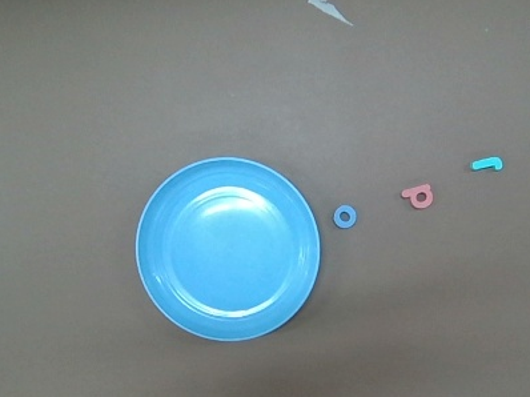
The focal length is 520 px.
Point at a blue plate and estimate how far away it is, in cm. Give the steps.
Position in the image: (227, 236)
Endpoints: (227, 157), (227, 340)
Size in the image = 340 - 157 = 183 px
Physical size: about 19.8 cm
Depth = focal length * physical size / size in the image = 520 * 19.8 / 183 = 56.3 cm
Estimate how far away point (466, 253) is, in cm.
58.0
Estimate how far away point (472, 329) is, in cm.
59.1
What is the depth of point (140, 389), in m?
0.597
